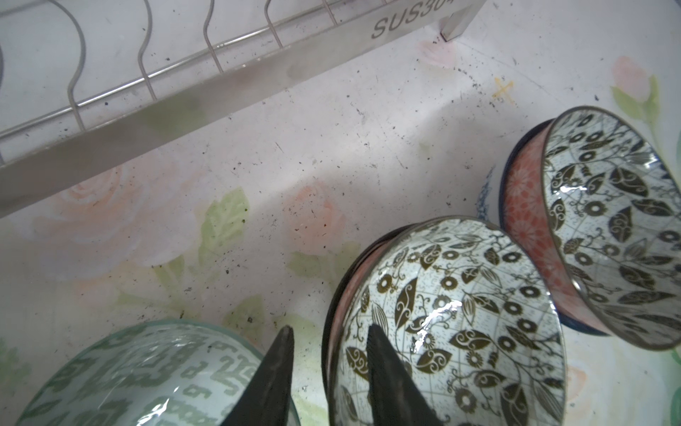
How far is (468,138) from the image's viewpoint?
0.659ft

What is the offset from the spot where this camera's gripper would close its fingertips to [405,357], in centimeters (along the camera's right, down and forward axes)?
(4.5, 3.3, 4.7)

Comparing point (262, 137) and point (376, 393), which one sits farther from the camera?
point (262, 137)

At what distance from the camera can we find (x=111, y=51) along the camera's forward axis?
6.85 inches

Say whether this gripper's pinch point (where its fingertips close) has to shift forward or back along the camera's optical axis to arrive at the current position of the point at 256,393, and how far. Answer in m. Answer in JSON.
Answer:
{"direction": "back", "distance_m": 0.032}

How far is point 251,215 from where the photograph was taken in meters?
0.170

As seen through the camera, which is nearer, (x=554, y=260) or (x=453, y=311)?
(x=554, y=260)

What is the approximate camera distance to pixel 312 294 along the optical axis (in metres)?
0.167

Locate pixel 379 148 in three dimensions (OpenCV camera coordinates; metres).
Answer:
(0.038, -0.043, 0.189)

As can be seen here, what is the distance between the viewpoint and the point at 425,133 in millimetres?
196

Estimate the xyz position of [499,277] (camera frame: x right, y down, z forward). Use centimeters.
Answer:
(8.8, 3.5, 12.5)

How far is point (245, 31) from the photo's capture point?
0.190m

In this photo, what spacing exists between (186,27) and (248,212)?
0.470 ft

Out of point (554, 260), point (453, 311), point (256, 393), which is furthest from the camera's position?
point (453, 311)

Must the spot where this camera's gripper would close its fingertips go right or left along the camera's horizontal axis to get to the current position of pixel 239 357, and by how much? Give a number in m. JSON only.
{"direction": "left", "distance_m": 0.054}

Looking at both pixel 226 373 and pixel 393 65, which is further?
pixel 393 65

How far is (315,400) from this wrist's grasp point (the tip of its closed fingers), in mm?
96

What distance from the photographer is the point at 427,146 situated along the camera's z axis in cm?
19.5

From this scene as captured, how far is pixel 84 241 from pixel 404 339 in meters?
0.211

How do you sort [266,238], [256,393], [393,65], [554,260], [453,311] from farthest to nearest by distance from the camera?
[393,65] > [266,238] > [453,311] > [554,260] > [256,393]

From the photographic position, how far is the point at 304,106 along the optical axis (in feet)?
0.613

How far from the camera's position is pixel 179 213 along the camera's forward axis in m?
0.164

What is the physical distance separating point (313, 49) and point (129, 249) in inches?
6.49

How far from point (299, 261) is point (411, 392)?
0.378 feet

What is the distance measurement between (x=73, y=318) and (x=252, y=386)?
0.540ft

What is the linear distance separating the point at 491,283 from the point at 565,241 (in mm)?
92

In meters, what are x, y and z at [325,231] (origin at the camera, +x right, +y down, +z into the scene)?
(-0.005, 0.018, 0.175)
